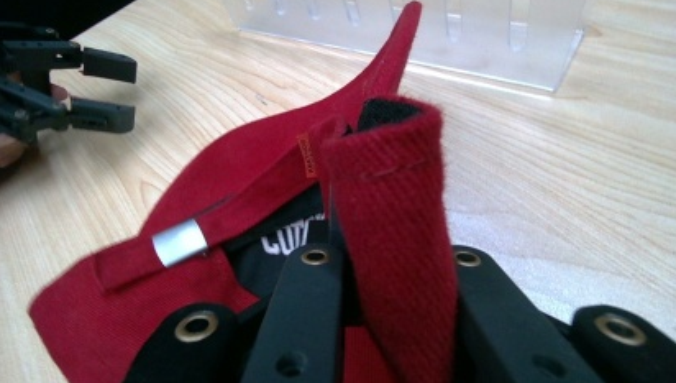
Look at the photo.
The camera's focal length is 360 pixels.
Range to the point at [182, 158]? 0.265 meters
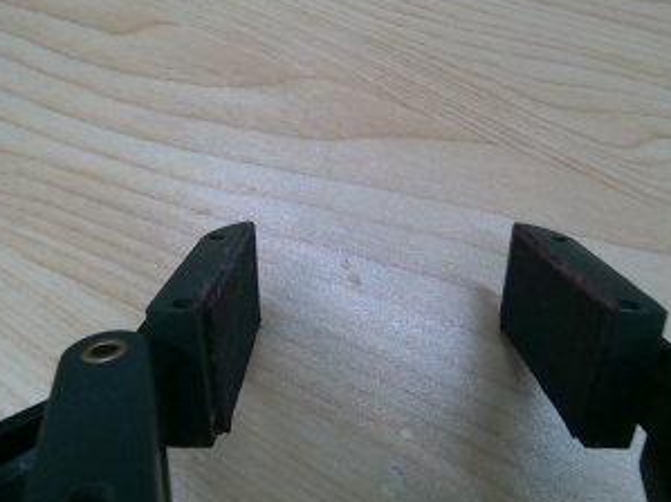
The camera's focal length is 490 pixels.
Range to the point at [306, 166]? 0.127 meters
